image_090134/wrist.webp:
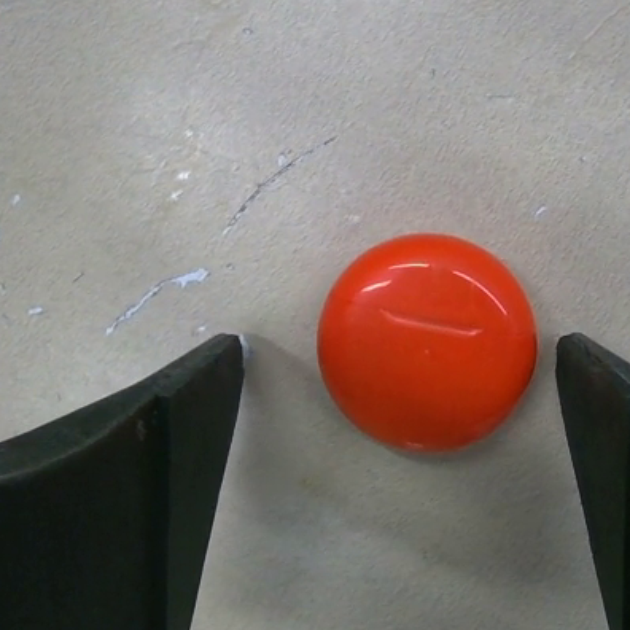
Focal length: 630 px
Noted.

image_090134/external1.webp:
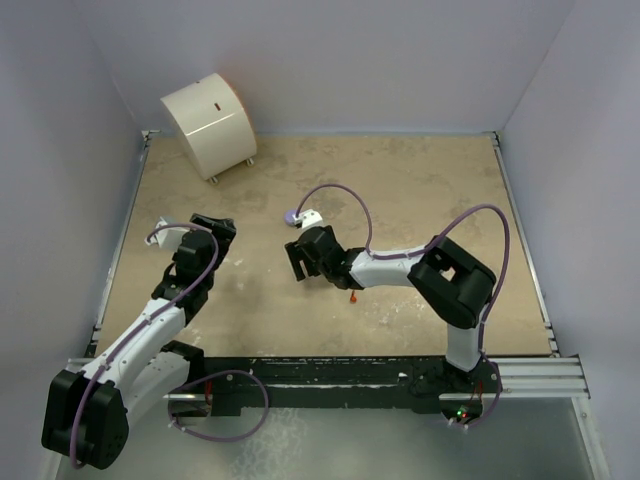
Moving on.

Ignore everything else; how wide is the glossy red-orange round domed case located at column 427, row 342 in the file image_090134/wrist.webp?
5.0 cm

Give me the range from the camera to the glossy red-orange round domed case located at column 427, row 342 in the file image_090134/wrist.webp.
13.7 cm

